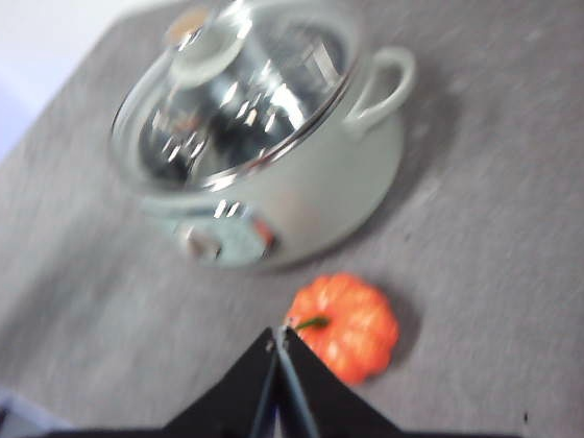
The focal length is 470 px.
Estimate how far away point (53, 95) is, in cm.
91.0
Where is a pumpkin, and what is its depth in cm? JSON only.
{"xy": [345, 324], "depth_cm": 32.9}
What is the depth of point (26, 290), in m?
0.590
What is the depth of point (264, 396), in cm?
9.4
